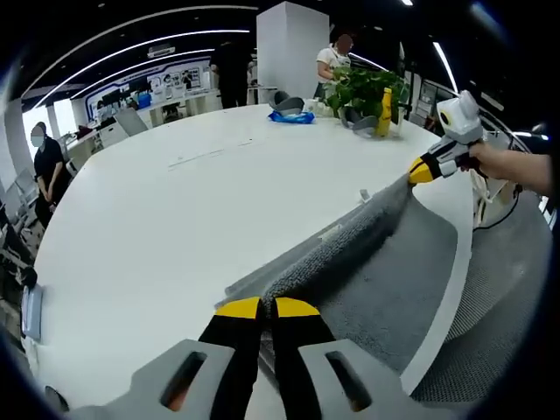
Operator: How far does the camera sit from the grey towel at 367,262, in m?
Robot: 0.183 m.
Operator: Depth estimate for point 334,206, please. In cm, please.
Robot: 27.6 cm.
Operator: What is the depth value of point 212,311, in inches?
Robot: 6.2 in.
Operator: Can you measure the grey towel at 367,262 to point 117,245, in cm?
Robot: 34.6 cm.
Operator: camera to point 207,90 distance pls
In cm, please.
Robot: 228.4 cm.
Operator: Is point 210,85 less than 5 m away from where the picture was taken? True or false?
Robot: True.
